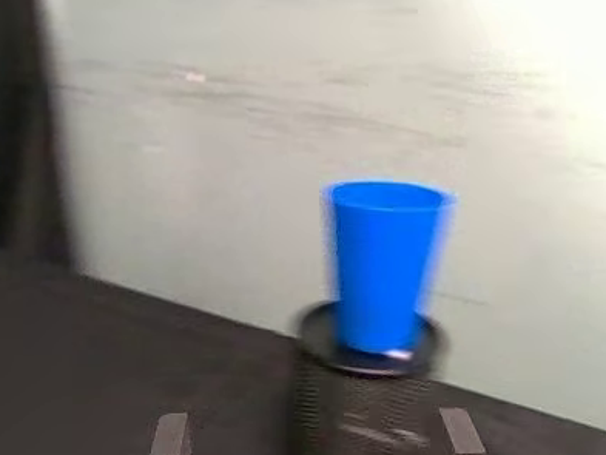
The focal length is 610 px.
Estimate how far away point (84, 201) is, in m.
1.024
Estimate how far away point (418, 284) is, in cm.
30.7
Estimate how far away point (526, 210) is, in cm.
65.2
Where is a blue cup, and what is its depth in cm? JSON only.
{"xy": [387, 224], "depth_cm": 28.8}
